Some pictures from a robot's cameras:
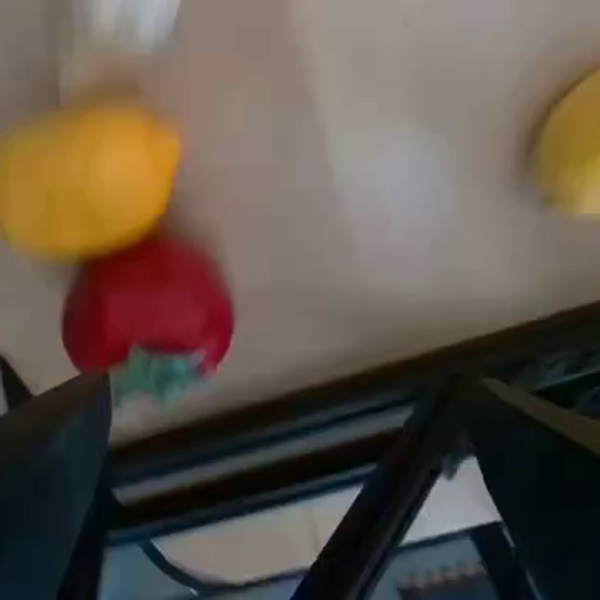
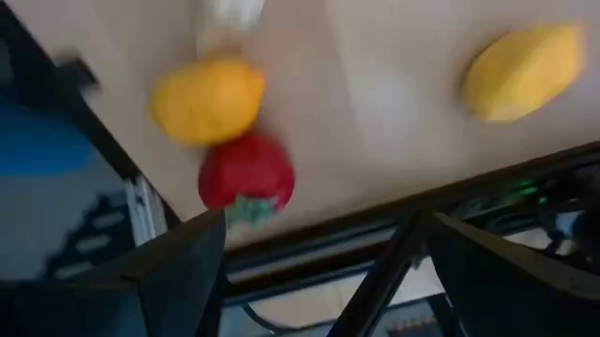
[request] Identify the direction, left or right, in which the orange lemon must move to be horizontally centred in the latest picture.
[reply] right
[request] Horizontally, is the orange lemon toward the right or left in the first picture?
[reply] left
